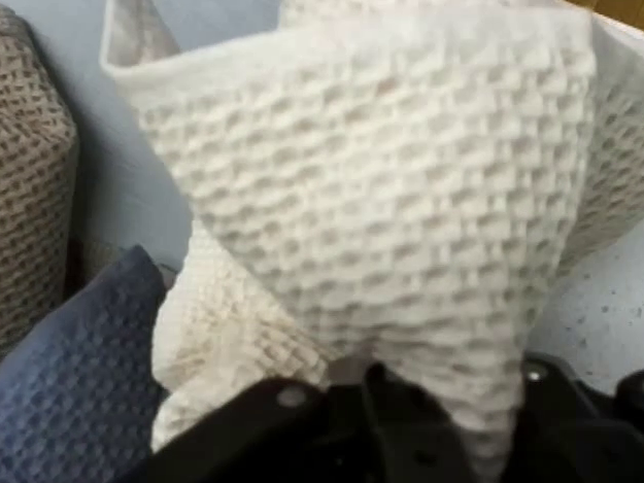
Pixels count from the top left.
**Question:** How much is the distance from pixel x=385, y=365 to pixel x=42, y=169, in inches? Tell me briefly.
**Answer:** The real-world distance between pixel x=385, y=365 and pixel x=42, y=169 is approximately 6 in.

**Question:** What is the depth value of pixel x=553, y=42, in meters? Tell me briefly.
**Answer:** Pixel x=553, y=42 is at a depth of 0.12 m.

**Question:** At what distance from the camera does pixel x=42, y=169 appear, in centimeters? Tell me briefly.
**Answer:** The z-distance from the camera to pixel x=42, y=169 is 23 cm.

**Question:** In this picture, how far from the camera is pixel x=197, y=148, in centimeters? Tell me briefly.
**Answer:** The camera is separated from pixel x=197, y=148 by 13 cm.

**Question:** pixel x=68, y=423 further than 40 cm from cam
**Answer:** No

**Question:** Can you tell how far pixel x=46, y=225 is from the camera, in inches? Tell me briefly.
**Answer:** The range from the camera to pixel x=46, y=225 is 9 in.

